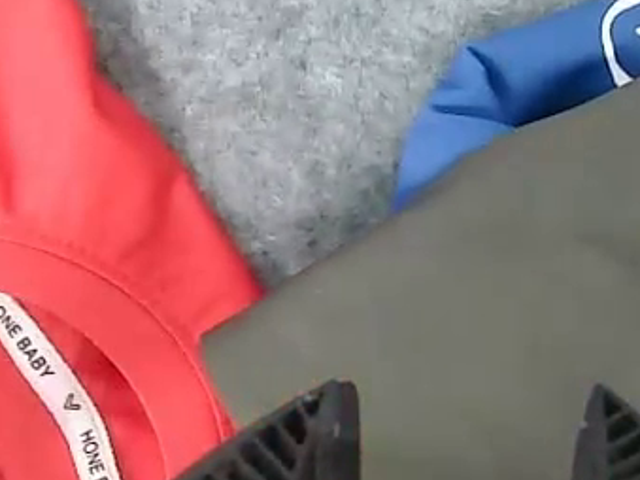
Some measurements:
how far away is the folded dark green shirt seen at column 612, row 327 from the camera in this shot
[centimetres] No need to be exact. Number only.
Answer:
21
I need to know: is point column 338, row 446 nearer the camera than point column 29, row 0 is?
Answer:
yes
Tell me the distance from the camera to point column 65, row 358. [centimetres] No need to be exact. Number only.
Answer:
24
Estimate depth: point column 67, row 57. [centimetres] No need to be exact. Number only.
Answer:
23
Along the viewing direction, how far away is the folded blue shirt seen at column 554, row 102? [centimetres] No need to be exact. Number only.
Answer:
22
Is the separation between point column 191, row 378 and the camera under 52 centimetres?
Answer:
yes
Distance from the folded blue shirt seen at column 554, row 102 to point column 67, row 57? [centimetres] No need to be exact. Number only.
Answer:
13
